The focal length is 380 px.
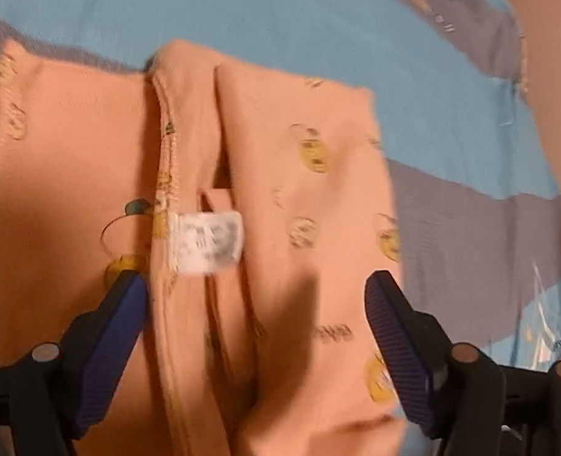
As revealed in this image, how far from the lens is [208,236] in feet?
0.448

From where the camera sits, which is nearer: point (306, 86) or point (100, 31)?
point (100, 31)

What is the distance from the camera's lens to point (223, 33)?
0.672 ft

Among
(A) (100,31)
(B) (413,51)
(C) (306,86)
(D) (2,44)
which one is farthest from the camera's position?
(B) (413,51)

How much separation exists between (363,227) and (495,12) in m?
0.681

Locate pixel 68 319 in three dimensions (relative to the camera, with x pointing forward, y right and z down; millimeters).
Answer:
(115, -73, 34)

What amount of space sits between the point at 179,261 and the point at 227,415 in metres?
0.062

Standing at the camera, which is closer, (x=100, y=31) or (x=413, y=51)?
(x=100, y=31)

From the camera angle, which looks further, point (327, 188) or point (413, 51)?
point (413, 51)

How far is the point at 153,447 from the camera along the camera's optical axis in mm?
115

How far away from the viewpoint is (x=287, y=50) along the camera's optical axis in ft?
0.778

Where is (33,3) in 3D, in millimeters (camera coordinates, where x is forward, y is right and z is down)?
(130, -119, -104)

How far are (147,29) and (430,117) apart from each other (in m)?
0.293

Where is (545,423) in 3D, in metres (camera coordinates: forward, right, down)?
(0.060, 0.057, 0.045)

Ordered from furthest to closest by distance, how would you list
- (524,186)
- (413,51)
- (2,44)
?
(524,186), (413,51), (2,44)

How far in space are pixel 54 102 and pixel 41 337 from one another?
0.306ft

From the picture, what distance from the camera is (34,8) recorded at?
0.430 ft

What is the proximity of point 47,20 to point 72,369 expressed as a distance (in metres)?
0.158

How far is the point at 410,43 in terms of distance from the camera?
15.22 inches

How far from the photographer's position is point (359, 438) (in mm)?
163

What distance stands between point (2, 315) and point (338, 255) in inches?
5.51

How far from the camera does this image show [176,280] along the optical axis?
0.127m

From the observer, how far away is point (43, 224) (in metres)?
0.117
